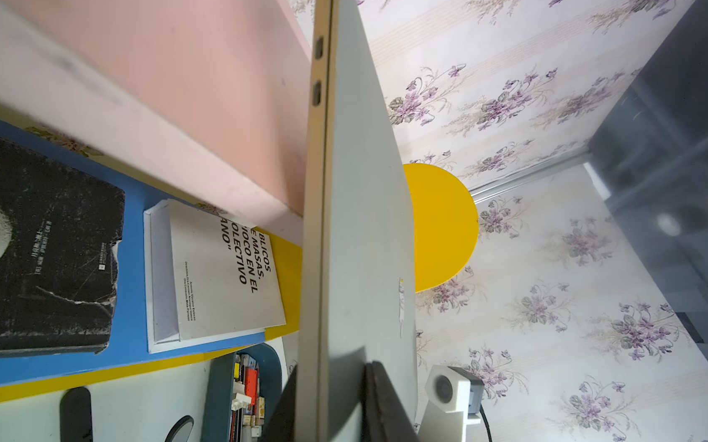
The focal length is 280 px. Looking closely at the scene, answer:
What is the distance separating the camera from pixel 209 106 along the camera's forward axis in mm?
58

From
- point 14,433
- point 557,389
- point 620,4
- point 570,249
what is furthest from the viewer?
point 570,249

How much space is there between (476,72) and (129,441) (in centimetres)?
69.8

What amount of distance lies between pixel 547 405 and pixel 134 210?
0.92m

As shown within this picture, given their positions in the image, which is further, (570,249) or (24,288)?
(570,249)

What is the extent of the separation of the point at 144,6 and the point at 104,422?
492mm

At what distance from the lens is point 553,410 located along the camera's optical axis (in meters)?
0.70

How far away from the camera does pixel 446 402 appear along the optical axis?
0.27m

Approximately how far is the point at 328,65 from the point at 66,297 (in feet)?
0.93

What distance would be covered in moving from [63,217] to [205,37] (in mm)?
275

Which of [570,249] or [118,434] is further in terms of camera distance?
[570,249]

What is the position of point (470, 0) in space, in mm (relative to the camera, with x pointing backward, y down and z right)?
(-335, -244, 136)

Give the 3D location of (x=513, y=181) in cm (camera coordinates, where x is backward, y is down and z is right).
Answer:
(-82.7, -10.7, 45.1)

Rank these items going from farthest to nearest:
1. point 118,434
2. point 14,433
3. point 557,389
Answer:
point 557,389 → point 118,434 → point 14,433

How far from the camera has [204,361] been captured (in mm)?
519

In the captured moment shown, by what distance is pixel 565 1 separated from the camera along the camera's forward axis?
380 millimetres

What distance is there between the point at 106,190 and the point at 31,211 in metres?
0.07

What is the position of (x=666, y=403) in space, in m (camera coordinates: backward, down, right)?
(-0.661, 0.374, 0.681)

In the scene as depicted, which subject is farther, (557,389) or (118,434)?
(557,389)

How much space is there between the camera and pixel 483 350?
76.5cm

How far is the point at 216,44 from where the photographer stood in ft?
0.23

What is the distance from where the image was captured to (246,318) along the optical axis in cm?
38.6

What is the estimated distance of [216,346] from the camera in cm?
38.4
